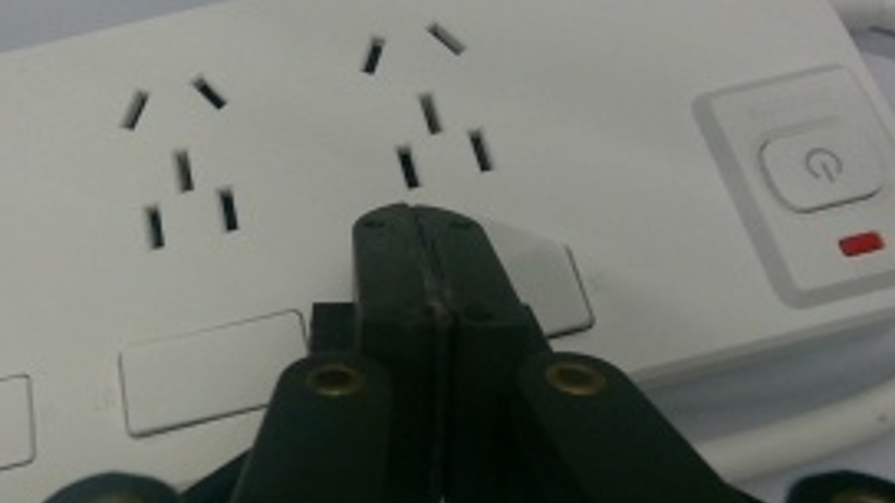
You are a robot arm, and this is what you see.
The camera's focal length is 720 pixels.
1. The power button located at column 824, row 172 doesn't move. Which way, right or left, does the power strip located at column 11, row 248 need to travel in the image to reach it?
right
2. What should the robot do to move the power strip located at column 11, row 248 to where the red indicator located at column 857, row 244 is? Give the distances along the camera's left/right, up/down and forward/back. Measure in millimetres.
right by 136 / up by 1 / back by 11
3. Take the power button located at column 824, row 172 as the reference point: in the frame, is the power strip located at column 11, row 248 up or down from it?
down
